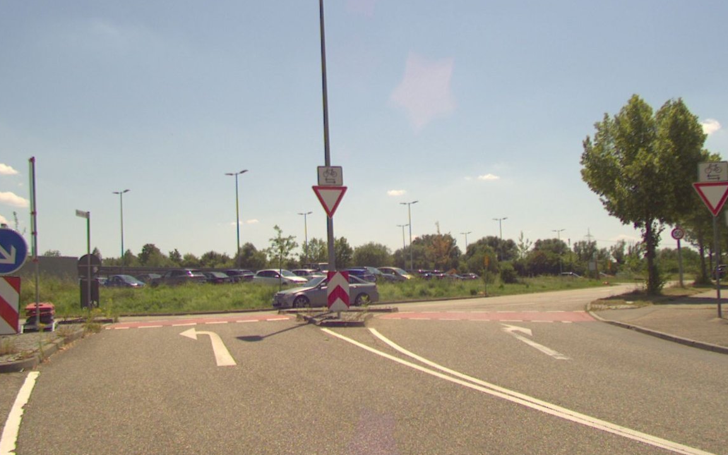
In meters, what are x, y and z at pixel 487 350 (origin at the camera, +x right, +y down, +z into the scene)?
(2.29, 2.24, 11.89)

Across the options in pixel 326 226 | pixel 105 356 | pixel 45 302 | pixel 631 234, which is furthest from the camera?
pixel 45 302

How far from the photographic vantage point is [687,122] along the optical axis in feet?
77.8

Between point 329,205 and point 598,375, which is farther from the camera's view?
point 329,205

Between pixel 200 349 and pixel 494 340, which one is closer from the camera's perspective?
pixel 200 349

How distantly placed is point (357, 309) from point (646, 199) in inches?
562

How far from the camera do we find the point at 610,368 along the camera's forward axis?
400 inches

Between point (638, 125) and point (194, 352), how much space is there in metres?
19.9

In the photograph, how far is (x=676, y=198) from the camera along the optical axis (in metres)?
22.5

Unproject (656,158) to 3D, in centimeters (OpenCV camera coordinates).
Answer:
(1062, -240, 2371)

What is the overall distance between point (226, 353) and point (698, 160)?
19.6 metres

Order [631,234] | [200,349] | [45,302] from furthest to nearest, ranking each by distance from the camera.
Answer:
[45,302], [631,234], [200,349]

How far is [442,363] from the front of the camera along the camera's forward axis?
32.9 ft

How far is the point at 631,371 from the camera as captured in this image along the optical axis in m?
9.80

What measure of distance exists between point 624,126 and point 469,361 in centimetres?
1830

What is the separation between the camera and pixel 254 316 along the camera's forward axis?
3145cm

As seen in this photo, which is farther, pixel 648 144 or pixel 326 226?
pixel 648 144

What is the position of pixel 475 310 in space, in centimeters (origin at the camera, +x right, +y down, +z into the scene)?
(703, 516, 4058)

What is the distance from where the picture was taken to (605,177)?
24432 millimetres

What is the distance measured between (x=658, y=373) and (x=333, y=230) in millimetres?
7060

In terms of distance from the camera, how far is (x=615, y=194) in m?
24.7

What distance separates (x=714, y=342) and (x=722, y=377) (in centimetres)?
418

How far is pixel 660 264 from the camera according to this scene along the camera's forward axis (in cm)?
2464
